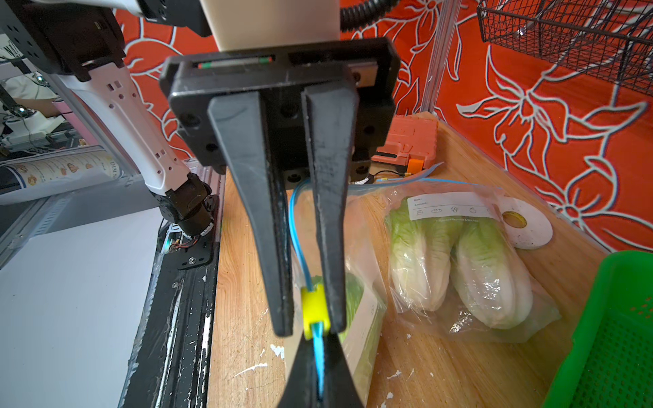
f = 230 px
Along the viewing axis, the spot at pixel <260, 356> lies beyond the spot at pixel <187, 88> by twenty-eight centimetres.
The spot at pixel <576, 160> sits forty-five centimetres from the camera.
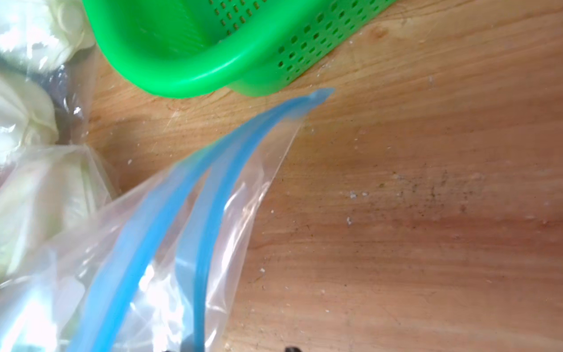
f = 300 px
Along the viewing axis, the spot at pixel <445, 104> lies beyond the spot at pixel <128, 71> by five centimetres.
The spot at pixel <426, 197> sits eighteen centimetres from the camera.
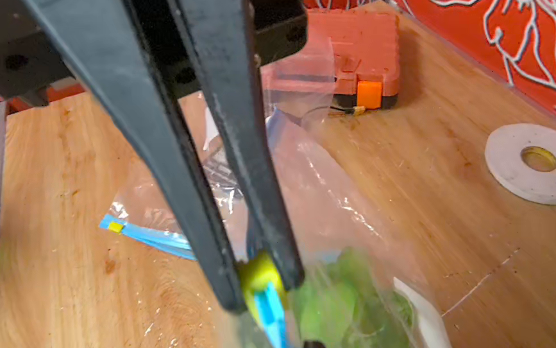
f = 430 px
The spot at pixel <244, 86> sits ten centimetres from the camera.
